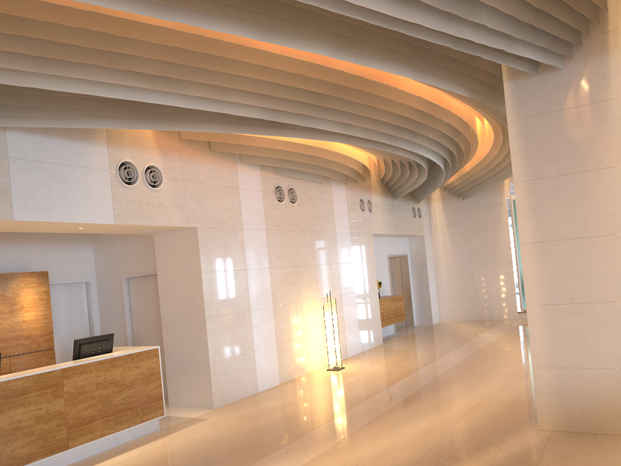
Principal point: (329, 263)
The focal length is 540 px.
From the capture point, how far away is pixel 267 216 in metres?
9.12

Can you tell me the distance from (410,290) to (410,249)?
123 cm

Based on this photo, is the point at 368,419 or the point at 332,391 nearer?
the point at 368,419

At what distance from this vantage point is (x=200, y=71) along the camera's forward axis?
5.05 m

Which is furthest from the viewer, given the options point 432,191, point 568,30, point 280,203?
point 432,191

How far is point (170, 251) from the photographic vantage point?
7.95m

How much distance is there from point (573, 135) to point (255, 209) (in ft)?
16.9

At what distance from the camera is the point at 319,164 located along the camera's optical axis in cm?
989

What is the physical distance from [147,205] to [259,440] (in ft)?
10.7

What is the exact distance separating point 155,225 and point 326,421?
3316 millimetres

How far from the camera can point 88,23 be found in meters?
4.17

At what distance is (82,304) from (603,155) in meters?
7.94

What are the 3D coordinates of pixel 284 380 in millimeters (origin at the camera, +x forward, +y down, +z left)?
(9132, 1980, 754)

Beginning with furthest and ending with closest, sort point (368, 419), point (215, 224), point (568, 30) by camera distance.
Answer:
point (215, 224)
point (368, 419)
point (568, 30)

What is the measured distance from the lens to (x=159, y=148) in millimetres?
7186

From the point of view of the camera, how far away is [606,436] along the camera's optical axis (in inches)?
198

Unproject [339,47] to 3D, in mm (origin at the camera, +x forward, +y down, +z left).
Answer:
(4412, -1780, -83)

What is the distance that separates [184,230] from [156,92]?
301cm

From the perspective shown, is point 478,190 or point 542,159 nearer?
point 542,159

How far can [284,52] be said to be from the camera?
17.2 feet

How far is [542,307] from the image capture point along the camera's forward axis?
211 inches

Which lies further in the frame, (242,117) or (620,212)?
(242,117)

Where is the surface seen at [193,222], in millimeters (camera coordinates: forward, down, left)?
(7598, -580, 1921)
